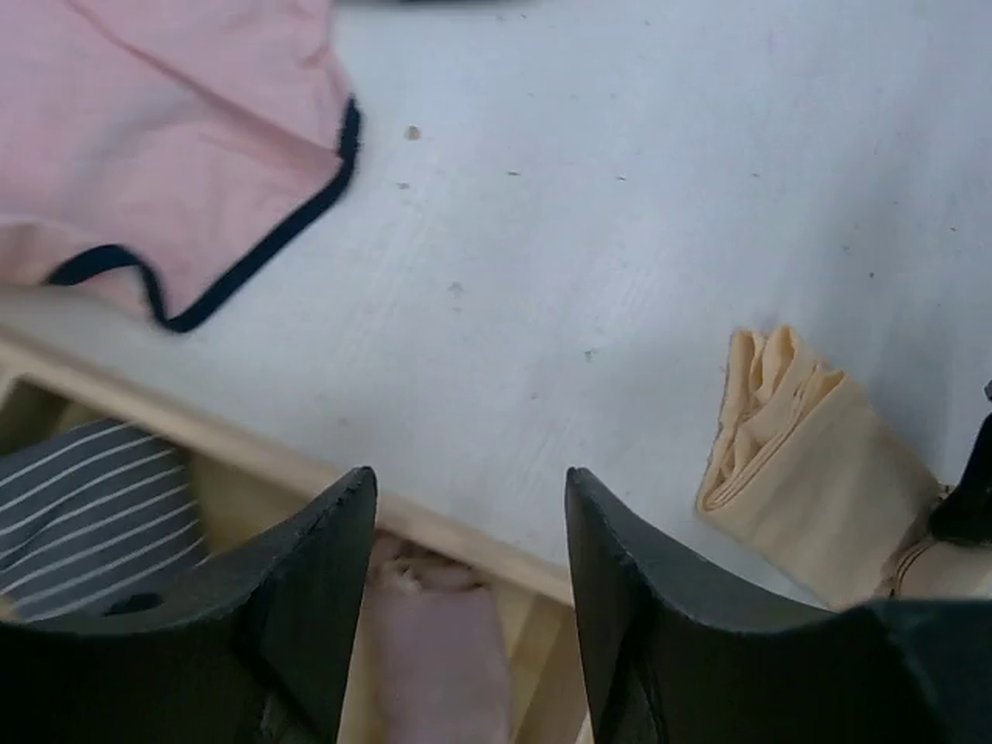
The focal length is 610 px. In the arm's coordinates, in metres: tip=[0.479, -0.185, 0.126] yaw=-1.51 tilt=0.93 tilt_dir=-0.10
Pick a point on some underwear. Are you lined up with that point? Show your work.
Underwear: at (806, 467)
Where the gripper would land if lowered vertically: (425, 452)
Offset right in the picture: about 0.193 m
Offset up in the picture: about -0.010 m
Picture right, in the arm's axes = (cos(yaw), sin(yaw)) = (cos(-1.51), sin(-1.51)) = (0.061, -0.998)
Picture up, in the arm's axes = (-sin(yaw), cos(yaw)) = (0.998, 0.061)
Move = offset right * picture right + offset up * picture up = 0.193 * (0.061, -0.998) + (-0.010) * (0.998, 0.061) = (0.002, -0.193) m
Goal = tip + move = (0.479, -0.185) + (0.002, -0.193) = (0.481, -0.378) m
Distance to move = sqrt(0.002^2 + (-0.193)^2) = 0.193 m
Lined up (within 0.02 m)? 0.193 >= 0.02, so no
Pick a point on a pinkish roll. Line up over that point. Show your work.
Pinkish roll: at (442, 642)
Where the gripper would land if lowered vertically: (425, 452)
Offset right in the picture: about 0.003 m
Offset up in the picture: about -0.064 m
Picture right, in the arm's axes = (cos(yaw), sin(yaw)) = (cos(-1.51), sin(-1.51)) = (0.061, -0.998)
Picture up, in the arm's axes = (-sin(yaw), cos(yaw)) = (0.998, 0.061)
Move = offset right * picture right + offset up * picture up = 0.003 * (0.061, -0.998) + (-0.064) * (0.998, 0.061) = (-0.064, -0.007) m
Goal = tip + move = (0.479, -0.185) + (-0.064, -0.007) = (0.415, -0.192) m
Distance to move = sqrt((-0.064)^2 + (-0.007)^2) = 0.064 m
Lined up before the move (within 0.02 m)? 0.064 >= 0.02, so no
